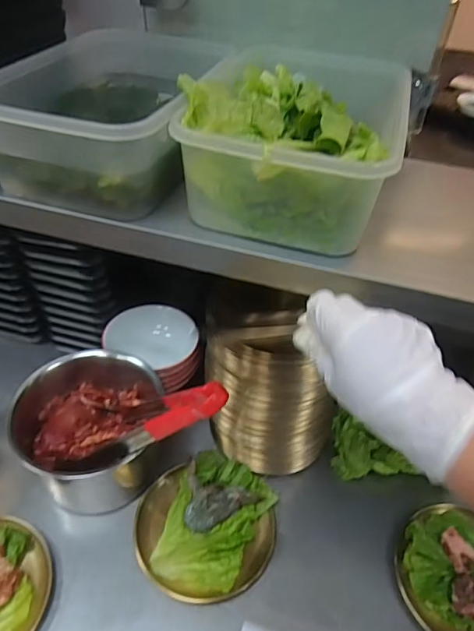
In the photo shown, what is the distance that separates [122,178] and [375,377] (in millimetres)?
311

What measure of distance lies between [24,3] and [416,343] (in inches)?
22.83

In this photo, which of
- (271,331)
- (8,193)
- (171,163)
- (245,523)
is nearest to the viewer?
(271,331)

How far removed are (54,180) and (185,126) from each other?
170 mm

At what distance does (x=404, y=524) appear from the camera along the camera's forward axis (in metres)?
0.584

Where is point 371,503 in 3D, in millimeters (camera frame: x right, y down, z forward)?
(174, 244, 618)

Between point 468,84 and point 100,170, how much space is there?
68.5cm

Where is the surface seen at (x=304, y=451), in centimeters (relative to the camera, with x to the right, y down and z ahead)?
(9.6, 19.4, 68.1)

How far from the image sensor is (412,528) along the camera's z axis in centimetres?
57.5

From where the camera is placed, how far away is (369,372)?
316mm

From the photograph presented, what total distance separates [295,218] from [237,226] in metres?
0.065

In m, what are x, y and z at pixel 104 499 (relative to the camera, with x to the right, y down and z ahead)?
(-0.167, 0.233, 0.604)

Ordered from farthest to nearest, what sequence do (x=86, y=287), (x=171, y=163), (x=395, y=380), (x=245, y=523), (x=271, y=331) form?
(x=86, y=287) > (x=245, y=523) > (x=171, y=163) > (x=271, y=331) > (x=395, y=380)

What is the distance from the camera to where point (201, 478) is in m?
0.613

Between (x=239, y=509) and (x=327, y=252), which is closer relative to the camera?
(x=327, y=252)

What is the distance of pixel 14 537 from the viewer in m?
0.556

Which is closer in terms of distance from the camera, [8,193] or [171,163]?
[171,163]

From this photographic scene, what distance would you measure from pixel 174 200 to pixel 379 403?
1.024 ft

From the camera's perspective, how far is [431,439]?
0.967ft

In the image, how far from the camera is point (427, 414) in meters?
0.297

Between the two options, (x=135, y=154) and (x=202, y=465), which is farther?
(x=202, y=465)

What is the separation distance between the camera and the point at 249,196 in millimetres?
454

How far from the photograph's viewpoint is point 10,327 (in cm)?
78.9
